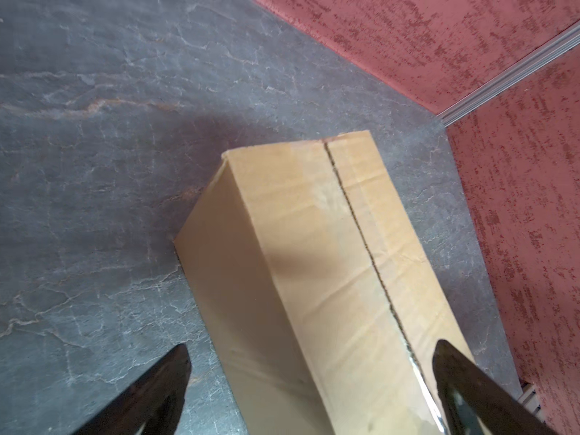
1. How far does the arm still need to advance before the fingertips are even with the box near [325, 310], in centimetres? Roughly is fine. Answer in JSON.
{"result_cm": 3}
